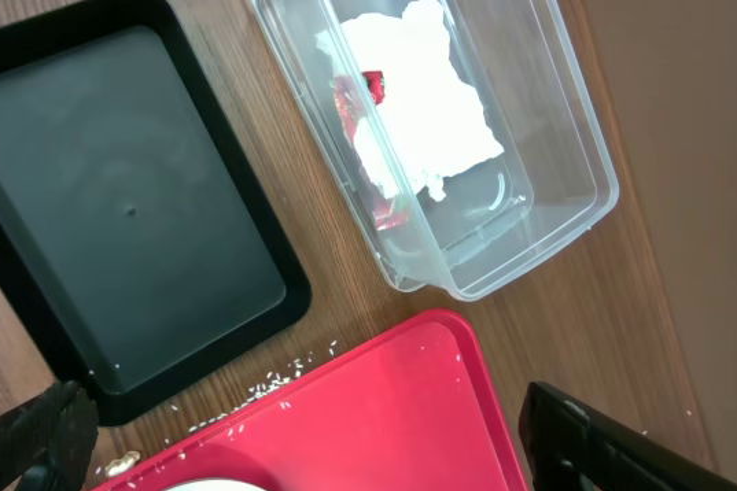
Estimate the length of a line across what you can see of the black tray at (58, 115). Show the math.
True size: about 28.9 cm
Edge pixels: (10, 26), (214, 368)
Size in the image = sqrt((214 - 10)^2 + (368 - 26)^2) = 398 px
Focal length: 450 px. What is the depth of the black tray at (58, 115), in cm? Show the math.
Distance = focal length * true size / size in the image = 450 * 28.9 / 398 = 32.7 cm
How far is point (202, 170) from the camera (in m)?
0.362
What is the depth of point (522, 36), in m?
0.371
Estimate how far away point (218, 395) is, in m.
0.369
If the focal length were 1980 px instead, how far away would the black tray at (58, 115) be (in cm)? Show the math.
Distance = focal length * true size / size in the image = 1980 * 28.9 / 398 = 143.8 cm
